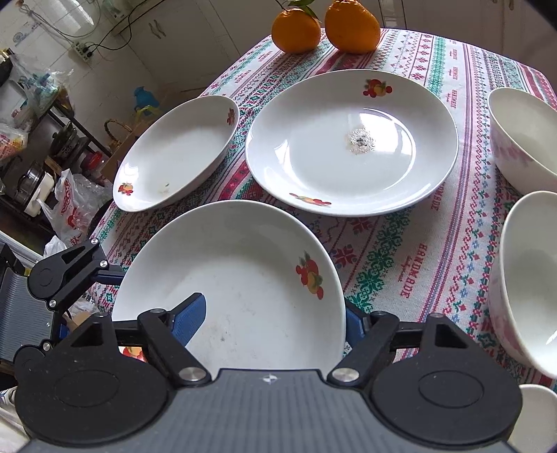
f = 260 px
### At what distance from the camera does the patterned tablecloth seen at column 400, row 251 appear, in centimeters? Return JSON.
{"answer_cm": 16.4}

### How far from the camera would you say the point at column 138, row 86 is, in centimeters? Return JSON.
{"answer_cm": 145.1}

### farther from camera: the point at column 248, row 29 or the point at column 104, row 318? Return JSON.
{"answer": "point at column 248, row 29"}

